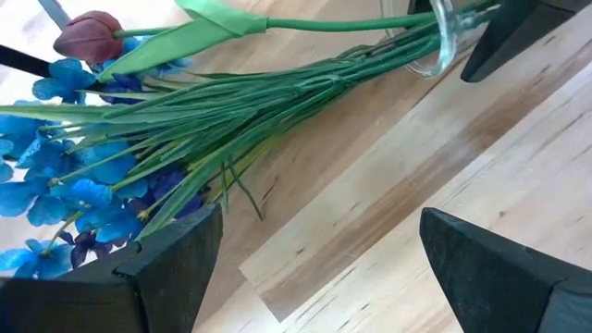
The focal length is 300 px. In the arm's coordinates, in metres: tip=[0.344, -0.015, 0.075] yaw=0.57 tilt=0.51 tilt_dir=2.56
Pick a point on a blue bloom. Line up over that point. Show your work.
Blue bloom: at (68, 80)
Where the gripper would land: (343, 213)
Gap right in the image ≈ -0.153 m
Gap up in the image ≈ 0.079 m
Image right, in the arm's axes = (cos(yaw), sin(yaw)) = (cos(0.57), sin(0.57)) = (0.842, 0.540)
Image up, in the arm's axes = (-sin(yaw), cos(yaw)) = (-0.540, 0.842)
Move = gap right * image right + gap up * image up = -0.153 * (0.842, 0.540) + 0.079 * (-0.540, 0.842) = (-0.171, -0.016) m
New position = tip + move = (0.344, -0.015) + (-0.171, -0.016) = (0.173, -0.031) m
Length of the move = sqrt((-0.171)^2 + (-0.016)^2) = 0.172 m
Already lined up (within 0.02 m)? 0.172 >= 0.02, so no
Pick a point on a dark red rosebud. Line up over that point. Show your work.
Dark red rosebud: at (85, 43)
Where the gripper would land: (343, 213)
Gap right in the image ≈ -0.153 m
Gap up in the image ≈ 0.106 m
Image right, in the arm's axes = (cos(yaw), sin(yaw)) = (cos(0.57), sin(0.57)) = (0.842, 0.540)
Image up, in the arm's axes = (-sin(yaw), cos(yaw)) = (-0.540, 0.842)
Move = gap right * image right + gap up * image up = -0.153 * (0.842, 0.540) + 0.106 * (-0.540, 0.842) = (-0.186, 0.007) m
New position = tip + move = (0.344, -0.015) + (-0.186, 0.007) = (0.158, -0.008) m
Length of the move = sqrt((-0.186)^2 + 0.007^2) = 0.186 m
Already lined up (within 0.02 m)? 0.186 >= 0.02, so no
